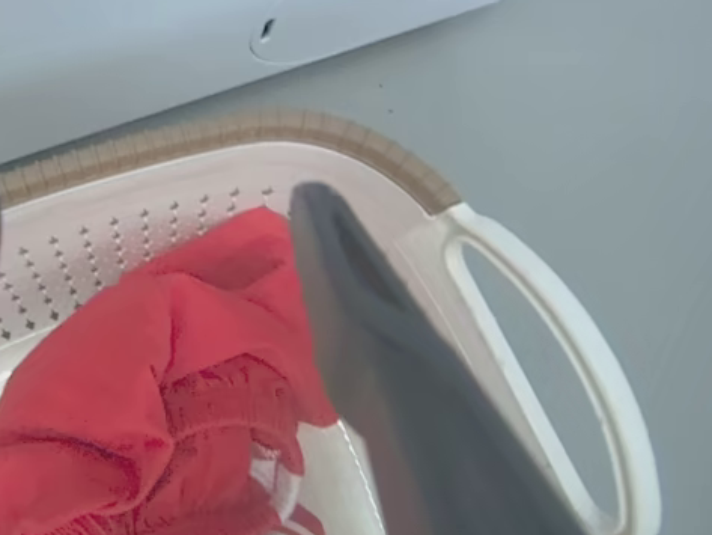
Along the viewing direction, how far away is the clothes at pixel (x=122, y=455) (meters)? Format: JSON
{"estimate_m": 0.26}
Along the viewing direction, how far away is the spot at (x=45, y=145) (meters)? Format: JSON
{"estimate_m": 0.34}
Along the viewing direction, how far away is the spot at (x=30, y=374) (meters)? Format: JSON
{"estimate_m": 0.28}
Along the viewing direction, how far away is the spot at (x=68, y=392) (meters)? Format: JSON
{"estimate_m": 0.27}
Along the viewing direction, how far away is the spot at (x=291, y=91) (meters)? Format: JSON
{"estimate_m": 0.42}
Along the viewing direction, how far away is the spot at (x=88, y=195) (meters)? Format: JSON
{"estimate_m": 0.25}
